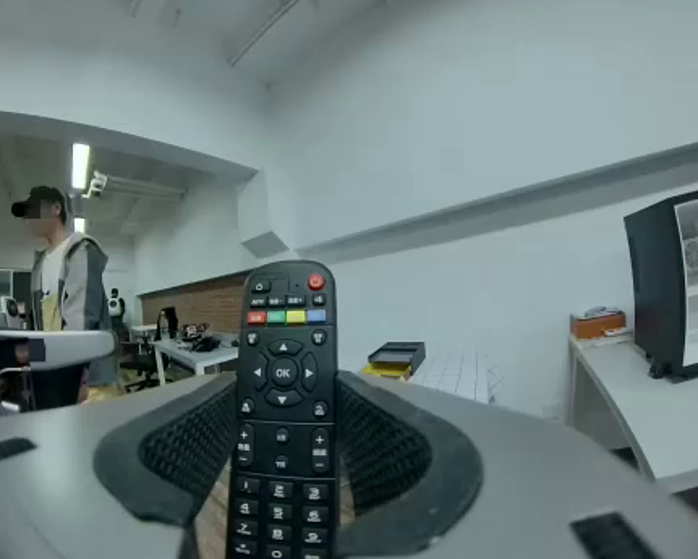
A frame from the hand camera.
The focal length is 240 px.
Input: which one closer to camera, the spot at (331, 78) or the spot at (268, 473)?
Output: The spot at (268, 473), it seems.
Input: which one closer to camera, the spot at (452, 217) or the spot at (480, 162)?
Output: The spot at (480, 162), it seems.
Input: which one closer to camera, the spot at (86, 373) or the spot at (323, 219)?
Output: The spot at (86, 373), it seems.
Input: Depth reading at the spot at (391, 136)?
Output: About 1.3 meters.
